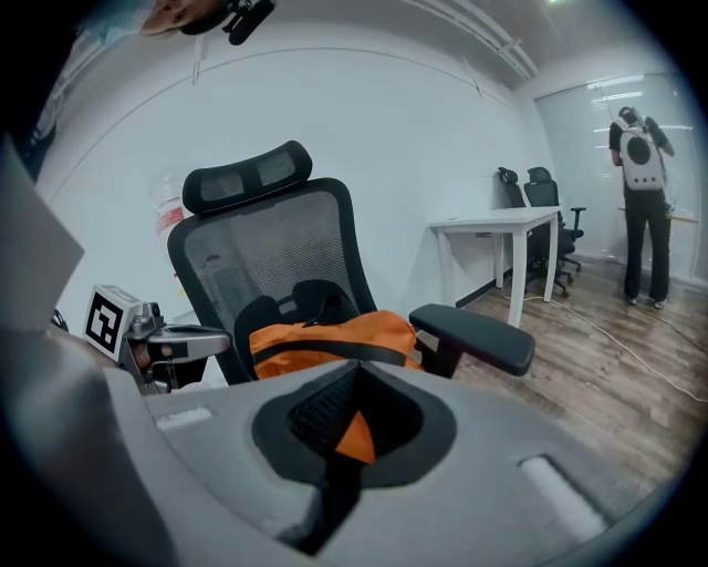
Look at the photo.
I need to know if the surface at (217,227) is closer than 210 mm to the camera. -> no
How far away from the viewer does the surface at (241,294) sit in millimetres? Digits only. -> 382
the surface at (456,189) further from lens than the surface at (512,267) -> no
